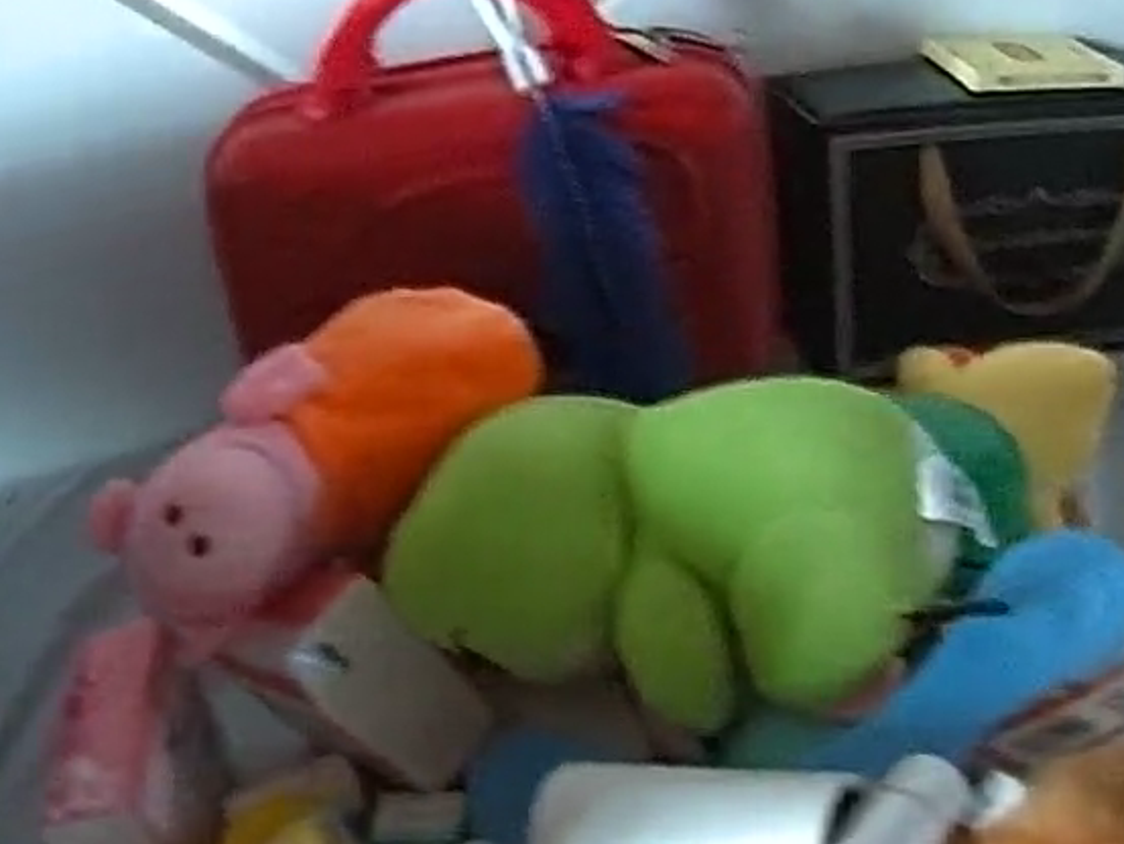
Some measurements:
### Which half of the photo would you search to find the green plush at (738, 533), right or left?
right

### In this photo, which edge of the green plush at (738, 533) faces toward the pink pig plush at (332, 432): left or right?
left

